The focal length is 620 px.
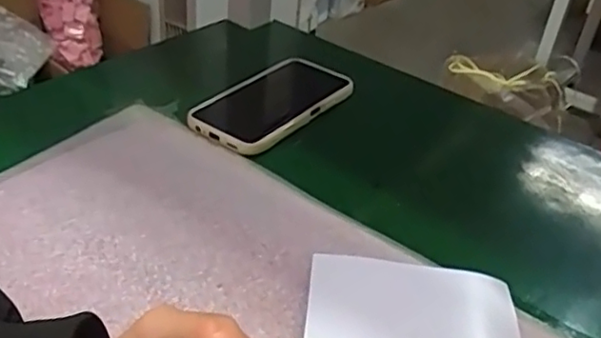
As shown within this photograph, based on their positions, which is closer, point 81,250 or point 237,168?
point 81,250

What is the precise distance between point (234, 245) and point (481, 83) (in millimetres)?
1528

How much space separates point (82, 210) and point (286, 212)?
14.1 centimetres

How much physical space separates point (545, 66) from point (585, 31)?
54.9 cm

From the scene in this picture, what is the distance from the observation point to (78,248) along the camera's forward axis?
0.402 meters

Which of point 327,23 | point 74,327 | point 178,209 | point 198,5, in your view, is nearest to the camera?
point 74,327

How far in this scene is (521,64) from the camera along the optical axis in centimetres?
197.2

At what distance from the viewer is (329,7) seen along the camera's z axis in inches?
107.21

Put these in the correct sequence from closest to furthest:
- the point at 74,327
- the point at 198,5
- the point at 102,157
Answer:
the point at 74,327 < the point at 102,157 < the point at 198,5

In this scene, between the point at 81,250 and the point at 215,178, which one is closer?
the point at 81,250

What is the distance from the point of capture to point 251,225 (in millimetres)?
427

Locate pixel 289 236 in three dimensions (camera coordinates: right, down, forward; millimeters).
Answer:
(-8, 46, 420)

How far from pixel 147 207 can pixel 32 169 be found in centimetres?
10.3

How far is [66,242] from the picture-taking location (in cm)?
40.4

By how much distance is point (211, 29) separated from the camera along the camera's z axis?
74.5 cm

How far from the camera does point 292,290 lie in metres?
0.390

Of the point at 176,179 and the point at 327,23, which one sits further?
the point at 327,23

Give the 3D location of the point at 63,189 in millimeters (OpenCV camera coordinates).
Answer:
(-171, 15, 445)

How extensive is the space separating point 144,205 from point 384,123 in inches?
13.90

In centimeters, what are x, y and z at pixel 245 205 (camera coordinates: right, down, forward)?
(-4.0, 2.6, 44.7)

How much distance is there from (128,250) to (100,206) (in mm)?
44

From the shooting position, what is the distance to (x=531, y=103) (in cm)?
173.0

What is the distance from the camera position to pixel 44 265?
1.282 ft
